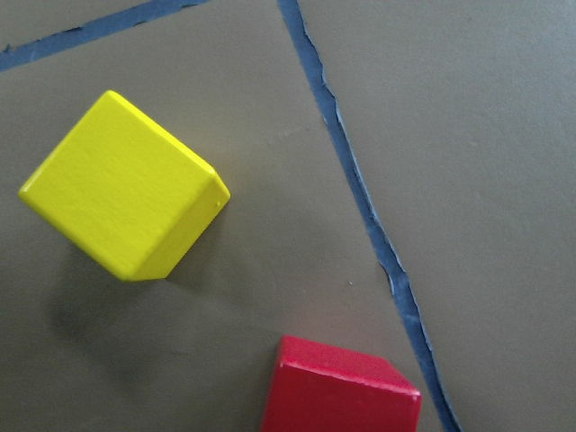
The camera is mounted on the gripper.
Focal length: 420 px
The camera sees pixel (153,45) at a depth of 20.1 cm.
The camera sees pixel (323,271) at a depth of 19.0 cm.
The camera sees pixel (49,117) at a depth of 19.6 cm.
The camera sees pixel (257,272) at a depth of 19.0 cm.
